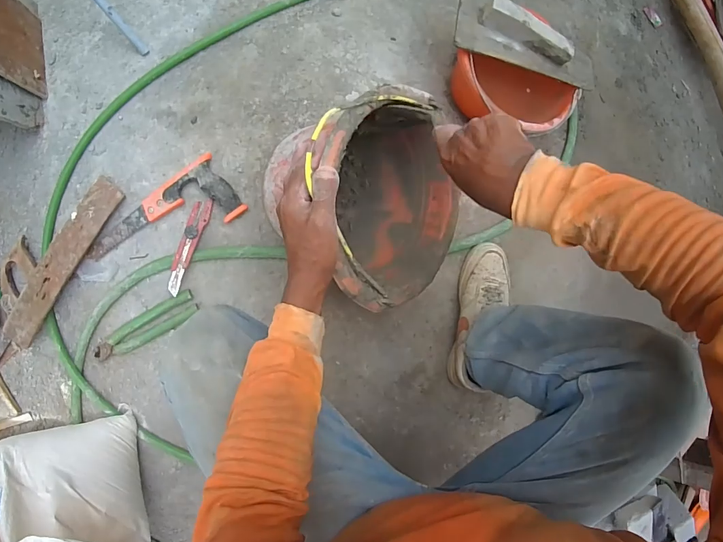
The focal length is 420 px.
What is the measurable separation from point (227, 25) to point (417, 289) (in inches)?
22.63

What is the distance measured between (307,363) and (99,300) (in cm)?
48.6

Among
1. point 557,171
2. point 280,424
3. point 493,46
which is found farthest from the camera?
point 493,46

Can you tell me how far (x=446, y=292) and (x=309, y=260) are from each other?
415 mm

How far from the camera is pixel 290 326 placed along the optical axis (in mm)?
405

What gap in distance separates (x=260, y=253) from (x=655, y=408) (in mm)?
610

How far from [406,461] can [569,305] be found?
0.469 meters

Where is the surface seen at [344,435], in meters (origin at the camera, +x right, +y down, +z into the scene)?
(-0.021, 0.196, 0.472)

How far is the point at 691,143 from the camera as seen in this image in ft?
3.012

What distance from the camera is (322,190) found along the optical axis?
1.309ft

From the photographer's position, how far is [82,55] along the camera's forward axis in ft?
2.003

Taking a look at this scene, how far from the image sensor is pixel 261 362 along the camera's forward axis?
396 mm

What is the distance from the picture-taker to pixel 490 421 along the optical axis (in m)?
0.815

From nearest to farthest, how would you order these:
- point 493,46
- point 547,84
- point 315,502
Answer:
point 315,502 < point 493,46 < point 547,84

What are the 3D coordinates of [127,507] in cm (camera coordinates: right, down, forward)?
(-38.3, 38.1, 51.9)

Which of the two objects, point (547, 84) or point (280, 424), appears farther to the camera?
point (547, 84)

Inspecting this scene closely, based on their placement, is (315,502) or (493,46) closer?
(315,502)

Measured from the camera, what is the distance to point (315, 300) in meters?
0.429

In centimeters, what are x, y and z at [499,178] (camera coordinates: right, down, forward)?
(12.3, -8.3, 35.5)

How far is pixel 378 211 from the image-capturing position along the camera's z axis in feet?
2.288

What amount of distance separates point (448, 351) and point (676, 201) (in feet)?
1.862

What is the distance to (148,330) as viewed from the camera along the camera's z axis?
2.147 ft

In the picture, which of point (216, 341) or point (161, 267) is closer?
point (216, 341)
